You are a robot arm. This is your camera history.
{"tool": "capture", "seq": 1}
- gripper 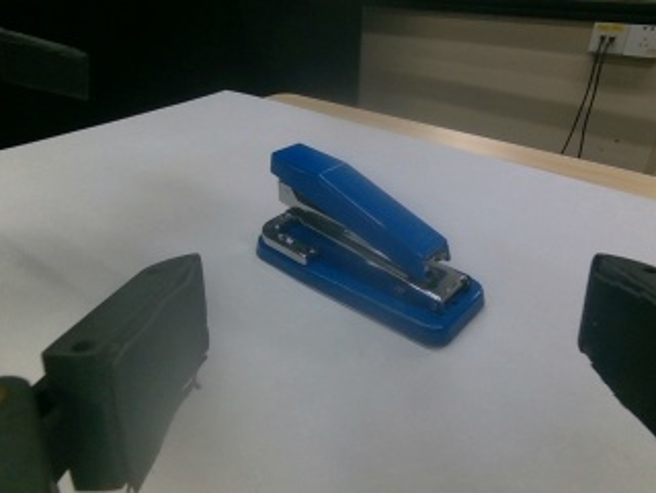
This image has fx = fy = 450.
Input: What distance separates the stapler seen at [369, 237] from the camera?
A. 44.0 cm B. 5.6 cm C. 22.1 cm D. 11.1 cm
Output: C.
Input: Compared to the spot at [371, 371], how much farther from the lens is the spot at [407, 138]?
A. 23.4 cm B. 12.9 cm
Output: A.
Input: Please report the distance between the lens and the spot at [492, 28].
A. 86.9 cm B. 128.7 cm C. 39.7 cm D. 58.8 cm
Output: B.
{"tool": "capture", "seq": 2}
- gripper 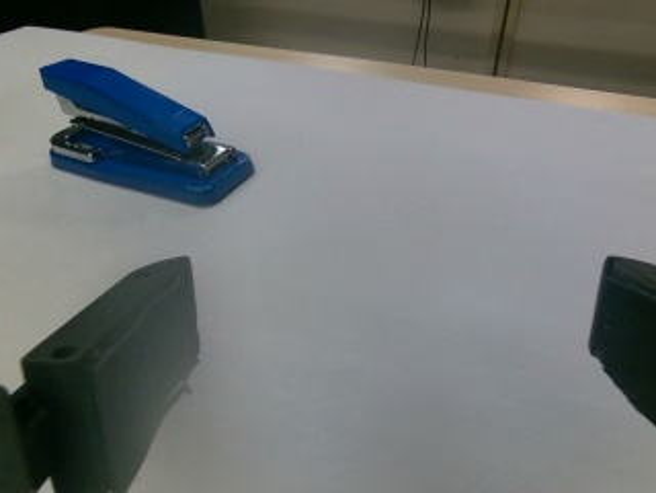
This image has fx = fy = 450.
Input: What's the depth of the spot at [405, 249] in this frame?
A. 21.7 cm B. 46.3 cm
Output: A.
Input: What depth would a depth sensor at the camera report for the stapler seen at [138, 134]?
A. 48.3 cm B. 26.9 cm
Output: B.
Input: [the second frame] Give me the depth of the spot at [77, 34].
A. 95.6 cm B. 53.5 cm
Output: B.
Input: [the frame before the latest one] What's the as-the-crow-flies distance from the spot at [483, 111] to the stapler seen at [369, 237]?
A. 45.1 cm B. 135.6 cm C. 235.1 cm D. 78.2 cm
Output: B.
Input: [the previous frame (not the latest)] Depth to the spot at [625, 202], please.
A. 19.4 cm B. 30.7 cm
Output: B.
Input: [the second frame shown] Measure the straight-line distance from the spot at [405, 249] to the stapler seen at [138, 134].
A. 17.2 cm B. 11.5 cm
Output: A.
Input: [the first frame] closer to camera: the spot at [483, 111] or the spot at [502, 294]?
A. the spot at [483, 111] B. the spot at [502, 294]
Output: B.
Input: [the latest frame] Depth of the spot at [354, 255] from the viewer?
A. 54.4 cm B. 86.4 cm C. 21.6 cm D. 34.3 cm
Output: C.
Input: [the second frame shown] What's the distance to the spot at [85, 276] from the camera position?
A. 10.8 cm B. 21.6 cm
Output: B.
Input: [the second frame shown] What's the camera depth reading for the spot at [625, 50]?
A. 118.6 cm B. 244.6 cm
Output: A.
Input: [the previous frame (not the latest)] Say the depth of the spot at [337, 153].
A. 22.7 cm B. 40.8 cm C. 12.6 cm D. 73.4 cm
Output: B.
